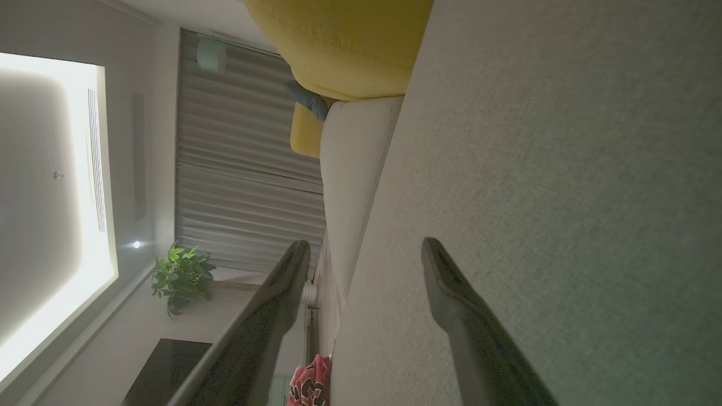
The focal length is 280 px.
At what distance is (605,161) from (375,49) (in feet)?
1.591

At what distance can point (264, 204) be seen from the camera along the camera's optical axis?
3.994 m

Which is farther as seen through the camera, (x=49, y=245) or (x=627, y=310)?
(x=49, y=245)

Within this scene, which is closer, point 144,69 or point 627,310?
point 627,310

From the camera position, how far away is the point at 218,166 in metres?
3.717

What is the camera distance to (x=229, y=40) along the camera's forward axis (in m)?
3.025

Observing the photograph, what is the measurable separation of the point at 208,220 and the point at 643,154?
4.493 metres

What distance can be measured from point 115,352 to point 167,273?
3.041 feet

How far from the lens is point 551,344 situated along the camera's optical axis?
4.94 inches

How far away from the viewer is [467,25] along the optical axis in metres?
0.238

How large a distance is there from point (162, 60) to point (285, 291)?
426.4 centimetres

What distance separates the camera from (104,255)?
3029mm

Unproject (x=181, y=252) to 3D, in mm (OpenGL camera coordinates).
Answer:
(-2197, -332, -3378)

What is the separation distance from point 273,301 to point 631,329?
12.7 cm

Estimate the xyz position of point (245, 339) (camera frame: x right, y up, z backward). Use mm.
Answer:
(-28, -27, -67)

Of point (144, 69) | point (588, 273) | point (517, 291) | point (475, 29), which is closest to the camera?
point (588, 273)

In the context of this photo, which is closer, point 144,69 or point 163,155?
point 144,69

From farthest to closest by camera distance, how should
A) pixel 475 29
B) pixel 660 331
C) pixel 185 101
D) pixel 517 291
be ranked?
1. pixel 185 101
2. pixel 475 29
3. pixel 517 291
4. pixel 660 331

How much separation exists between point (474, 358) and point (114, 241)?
4.048m

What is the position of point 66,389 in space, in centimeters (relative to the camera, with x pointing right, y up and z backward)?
(-247.3, -137.3, -217.5)

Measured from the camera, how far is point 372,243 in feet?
1.287

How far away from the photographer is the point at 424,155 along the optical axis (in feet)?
0.889

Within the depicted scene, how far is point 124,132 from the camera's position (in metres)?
2.945
